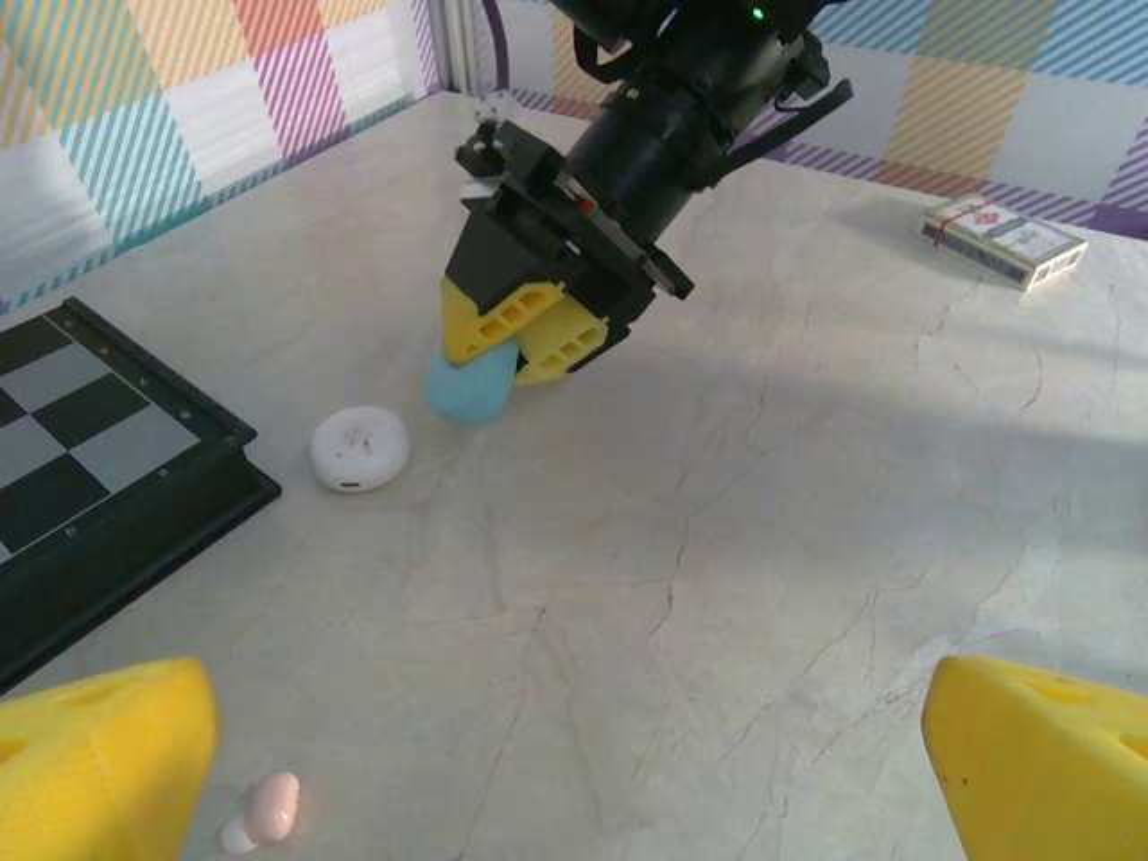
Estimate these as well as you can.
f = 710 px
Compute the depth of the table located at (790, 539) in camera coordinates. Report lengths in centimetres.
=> 32.1 centimetres.
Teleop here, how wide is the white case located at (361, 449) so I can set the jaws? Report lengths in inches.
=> 1.8 inches.
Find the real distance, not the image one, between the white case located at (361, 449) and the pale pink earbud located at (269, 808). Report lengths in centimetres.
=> 15.7 centimetres.
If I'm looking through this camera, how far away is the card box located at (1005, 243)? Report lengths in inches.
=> 18.5 inches.
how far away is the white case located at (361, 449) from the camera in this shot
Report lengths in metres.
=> 0.337 metres.
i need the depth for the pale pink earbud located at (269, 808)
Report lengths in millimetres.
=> 231 millimetres.
